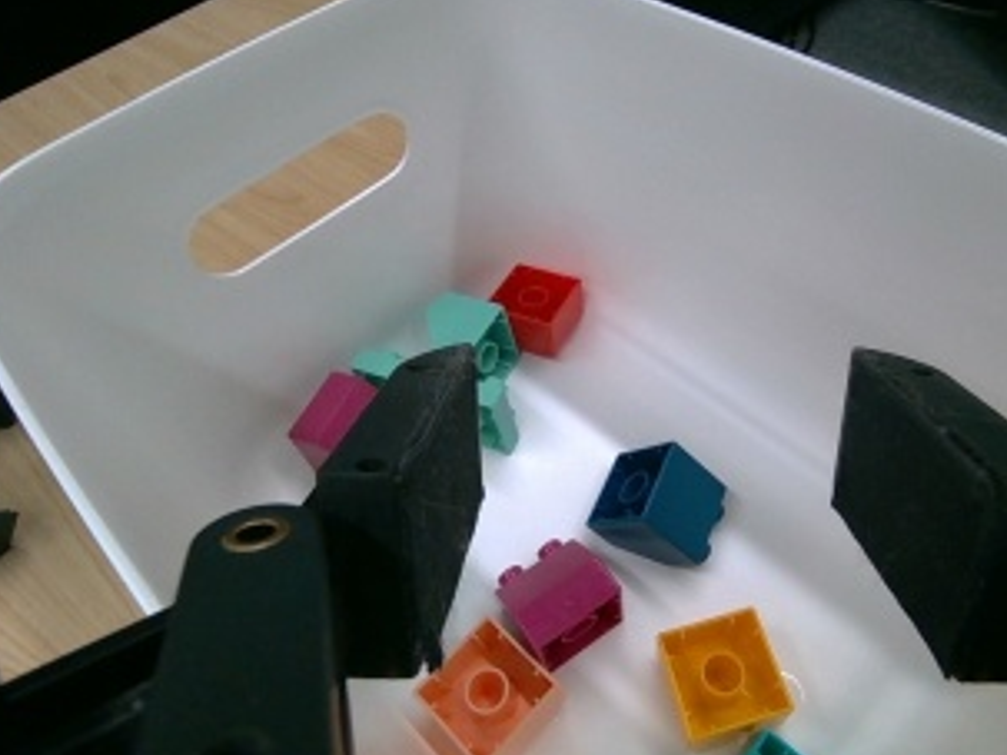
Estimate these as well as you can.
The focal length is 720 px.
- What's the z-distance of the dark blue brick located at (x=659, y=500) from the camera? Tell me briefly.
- I'd say 23.8 centimeters.
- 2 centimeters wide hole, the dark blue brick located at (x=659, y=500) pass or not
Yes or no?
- no
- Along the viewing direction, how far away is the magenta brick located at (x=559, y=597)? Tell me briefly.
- Roughly 22.0 centimeters.
